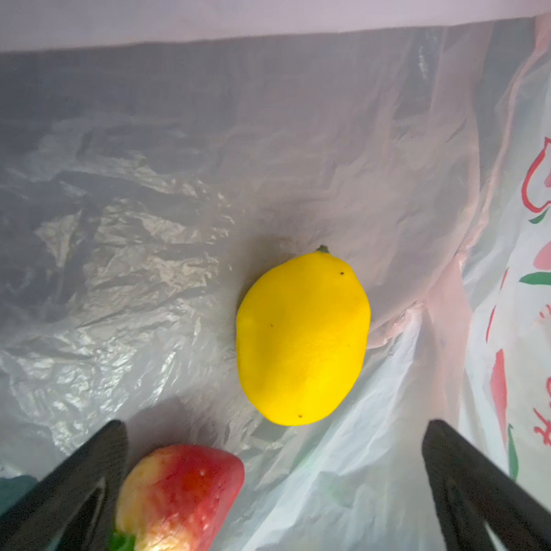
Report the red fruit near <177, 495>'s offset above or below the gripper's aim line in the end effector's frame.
Down 5 cm.
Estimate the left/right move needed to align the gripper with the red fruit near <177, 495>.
Left 4 cm.
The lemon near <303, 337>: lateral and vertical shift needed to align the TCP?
Right 1 cm; up 0 cm.
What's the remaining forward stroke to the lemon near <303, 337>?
Around 4 cm.
